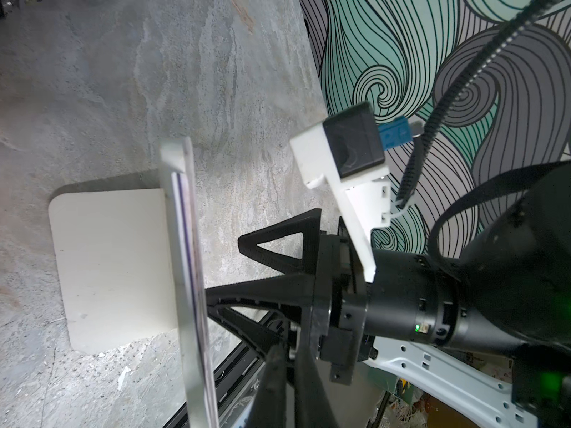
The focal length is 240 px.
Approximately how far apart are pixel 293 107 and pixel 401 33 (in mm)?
217

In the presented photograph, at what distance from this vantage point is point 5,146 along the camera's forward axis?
0.666 ft

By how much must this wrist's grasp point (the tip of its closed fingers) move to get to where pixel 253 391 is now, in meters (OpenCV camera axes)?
(-0.053, 0.210, 0.281)

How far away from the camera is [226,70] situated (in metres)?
0.343

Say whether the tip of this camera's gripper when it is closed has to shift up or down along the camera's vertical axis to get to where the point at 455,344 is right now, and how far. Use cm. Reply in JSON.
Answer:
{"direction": "down", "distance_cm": 2.4}

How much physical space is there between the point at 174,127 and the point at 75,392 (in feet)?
0.910

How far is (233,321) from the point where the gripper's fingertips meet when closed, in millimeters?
79

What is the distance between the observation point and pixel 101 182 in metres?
0.247

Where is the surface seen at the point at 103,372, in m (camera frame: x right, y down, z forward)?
(-0.189, 0.154, 0.249)

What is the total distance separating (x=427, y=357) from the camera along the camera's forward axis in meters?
0.311

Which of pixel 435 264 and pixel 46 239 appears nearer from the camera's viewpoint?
pixel 435 264

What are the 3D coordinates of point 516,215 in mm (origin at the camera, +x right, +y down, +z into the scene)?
(104, 1, 106)

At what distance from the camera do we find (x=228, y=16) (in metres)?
0.343

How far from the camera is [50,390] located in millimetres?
222

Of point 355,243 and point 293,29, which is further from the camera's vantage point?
point 293,29

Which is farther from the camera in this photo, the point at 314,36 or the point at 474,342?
the point at 314,36

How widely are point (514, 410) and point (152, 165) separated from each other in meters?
0.500

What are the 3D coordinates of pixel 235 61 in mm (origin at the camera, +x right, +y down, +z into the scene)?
(-73, -206, 352)

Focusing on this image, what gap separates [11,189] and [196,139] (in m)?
0.172

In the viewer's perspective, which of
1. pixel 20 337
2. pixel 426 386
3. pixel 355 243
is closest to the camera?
pixel 355 243

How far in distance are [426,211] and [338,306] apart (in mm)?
492

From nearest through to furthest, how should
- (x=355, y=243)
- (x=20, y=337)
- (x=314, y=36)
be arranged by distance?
(x=355, y=243) → (x=20, y=337) → (x=314, y=36)

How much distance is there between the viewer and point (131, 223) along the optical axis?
264 millimetres

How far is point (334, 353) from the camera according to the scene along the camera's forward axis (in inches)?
5.36

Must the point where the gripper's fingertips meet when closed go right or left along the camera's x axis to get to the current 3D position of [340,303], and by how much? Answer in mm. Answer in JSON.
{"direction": "right", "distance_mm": 28}

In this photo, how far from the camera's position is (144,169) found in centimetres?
27.3

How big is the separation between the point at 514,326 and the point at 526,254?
0.040m
